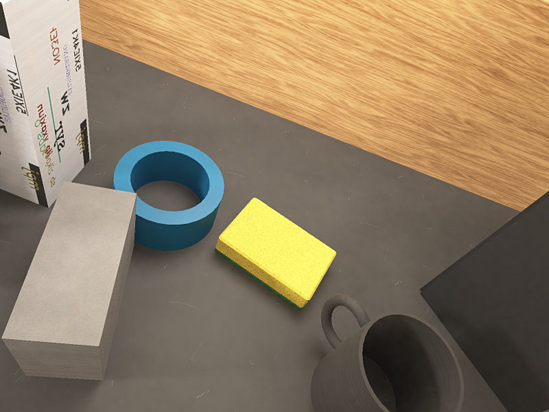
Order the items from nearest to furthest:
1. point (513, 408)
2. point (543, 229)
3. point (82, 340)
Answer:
point (82, 340), point (543, 229), point (513, 408)

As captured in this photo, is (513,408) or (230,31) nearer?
(513,408)

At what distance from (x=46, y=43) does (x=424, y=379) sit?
15.63 inches

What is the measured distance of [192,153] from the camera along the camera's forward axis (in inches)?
16.90

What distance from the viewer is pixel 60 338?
0.26m

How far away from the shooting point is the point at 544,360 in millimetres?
368

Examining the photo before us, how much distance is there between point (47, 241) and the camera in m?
0.29

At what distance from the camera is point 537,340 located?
1.208 ft

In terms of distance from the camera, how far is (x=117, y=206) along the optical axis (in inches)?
12.74

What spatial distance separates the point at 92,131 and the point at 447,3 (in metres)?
0.51

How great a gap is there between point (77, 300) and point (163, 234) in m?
0.12

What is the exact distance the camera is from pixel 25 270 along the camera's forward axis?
35.7 cm

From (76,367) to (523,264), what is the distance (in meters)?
0.38

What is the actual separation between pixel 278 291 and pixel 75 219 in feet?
0.65

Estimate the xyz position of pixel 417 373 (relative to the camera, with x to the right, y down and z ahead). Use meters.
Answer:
(0.125, 0.146, 0.355)

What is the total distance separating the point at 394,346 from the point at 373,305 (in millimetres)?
77

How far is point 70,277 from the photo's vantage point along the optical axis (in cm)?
28.0

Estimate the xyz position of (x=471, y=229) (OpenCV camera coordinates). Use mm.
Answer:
(272, 33, 562)

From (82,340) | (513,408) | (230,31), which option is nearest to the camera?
(82,340)

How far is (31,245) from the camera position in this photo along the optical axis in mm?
371

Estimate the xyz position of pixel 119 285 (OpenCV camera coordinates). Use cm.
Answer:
(-12.4, 6.4, 32.7)
